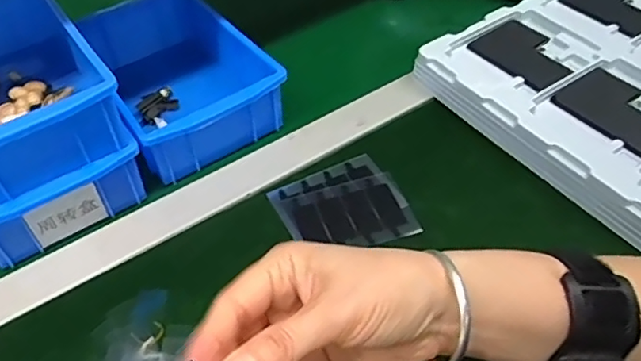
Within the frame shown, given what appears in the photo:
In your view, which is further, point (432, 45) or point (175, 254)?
point (432, 45)

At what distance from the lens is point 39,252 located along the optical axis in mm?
431

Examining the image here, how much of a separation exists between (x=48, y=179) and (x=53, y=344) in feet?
0.371

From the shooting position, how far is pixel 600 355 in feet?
0.945

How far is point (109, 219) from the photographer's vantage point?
0.456 metres

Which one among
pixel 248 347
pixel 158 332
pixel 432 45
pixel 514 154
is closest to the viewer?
pixel 248 347

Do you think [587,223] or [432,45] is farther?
[432,45]

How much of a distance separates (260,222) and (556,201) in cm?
23.8

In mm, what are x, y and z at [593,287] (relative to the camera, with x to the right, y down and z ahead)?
(131, 52, 284)

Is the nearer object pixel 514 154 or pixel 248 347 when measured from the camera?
pixel 248 347

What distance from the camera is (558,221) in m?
0.463

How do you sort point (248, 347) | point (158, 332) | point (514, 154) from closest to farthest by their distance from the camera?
point (248, 347)
point (158, 332)
point (514, 154)

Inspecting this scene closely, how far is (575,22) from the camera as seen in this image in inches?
23.30

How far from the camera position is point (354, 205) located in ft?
1.509

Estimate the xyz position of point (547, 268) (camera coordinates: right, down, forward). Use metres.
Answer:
(0.113, 0.044, 0.295)

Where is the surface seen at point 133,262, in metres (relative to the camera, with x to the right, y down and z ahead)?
(-0.140, 0.061, 0.427)

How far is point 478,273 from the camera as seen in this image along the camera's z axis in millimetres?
284

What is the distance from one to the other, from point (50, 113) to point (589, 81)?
1.477 feet

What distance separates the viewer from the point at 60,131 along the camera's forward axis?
38.0cm

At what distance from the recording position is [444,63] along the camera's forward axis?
20.94 inches

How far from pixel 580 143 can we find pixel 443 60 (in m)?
0.141

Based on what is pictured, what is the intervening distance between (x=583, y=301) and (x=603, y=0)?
0.471m

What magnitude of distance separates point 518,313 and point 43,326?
0.310 metres
